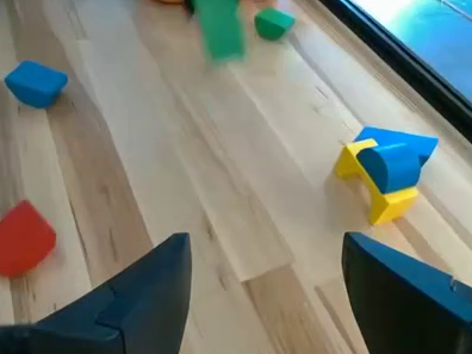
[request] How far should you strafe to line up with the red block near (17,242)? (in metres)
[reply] 0.139 left
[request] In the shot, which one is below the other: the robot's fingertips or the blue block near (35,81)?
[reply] the robot's fingertips
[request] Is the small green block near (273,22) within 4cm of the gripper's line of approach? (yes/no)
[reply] no
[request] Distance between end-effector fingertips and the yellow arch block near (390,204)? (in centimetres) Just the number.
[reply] 19.6
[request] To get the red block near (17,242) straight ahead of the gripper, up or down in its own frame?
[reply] down
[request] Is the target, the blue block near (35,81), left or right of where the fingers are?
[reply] left
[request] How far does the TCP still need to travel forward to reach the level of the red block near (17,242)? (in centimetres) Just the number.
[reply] 10.4
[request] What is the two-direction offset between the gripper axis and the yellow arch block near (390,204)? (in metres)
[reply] 0.100 right and 0.057 down
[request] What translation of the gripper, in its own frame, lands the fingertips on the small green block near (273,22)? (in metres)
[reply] 0.030 right, 0.070 up and 0.361 forward
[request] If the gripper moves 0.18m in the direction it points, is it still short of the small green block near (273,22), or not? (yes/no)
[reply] yes
